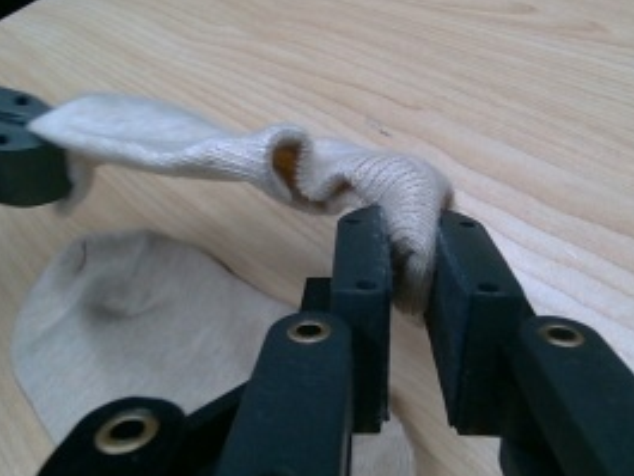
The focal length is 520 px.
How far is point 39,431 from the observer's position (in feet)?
0.60

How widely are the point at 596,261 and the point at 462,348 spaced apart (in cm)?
11.6

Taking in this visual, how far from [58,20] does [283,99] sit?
8.82 inches

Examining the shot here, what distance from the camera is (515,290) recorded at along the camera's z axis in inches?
2.91

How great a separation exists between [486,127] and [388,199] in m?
0.12

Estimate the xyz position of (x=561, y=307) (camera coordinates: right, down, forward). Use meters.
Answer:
(0.078, 0.022, 0.160)

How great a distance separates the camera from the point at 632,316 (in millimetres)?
152

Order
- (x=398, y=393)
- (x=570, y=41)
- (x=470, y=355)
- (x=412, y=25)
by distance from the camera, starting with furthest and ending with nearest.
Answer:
(x=412, y=25)
(x=570, y=41)
(x=398, y=393)
(x=470, y=355)

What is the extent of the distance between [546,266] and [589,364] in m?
0.12

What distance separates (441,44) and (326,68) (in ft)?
0.20

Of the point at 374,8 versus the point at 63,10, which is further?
the point at 63,10

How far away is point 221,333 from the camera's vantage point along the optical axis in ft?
0.61

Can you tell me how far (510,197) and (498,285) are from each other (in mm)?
127

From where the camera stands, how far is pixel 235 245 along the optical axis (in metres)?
0.21

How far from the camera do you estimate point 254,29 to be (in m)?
0.31

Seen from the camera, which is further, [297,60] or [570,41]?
[297,60]

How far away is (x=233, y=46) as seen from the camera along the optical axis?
0.31 meters

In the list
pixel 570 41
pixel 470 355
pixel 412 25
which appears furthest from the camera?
pixel 412 25

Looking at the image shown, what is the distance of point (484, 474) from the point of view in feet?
0.45

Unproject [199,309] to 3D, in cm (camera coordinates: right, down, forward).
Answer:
(-4.2, 2.6, 19.4)

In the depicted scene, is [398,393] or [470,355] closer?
[470,355]

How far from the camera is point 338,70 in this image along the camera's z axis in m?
0.27

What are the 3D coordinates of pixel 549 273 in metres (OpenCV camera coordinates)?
(0.078, 0.012, 0.169)
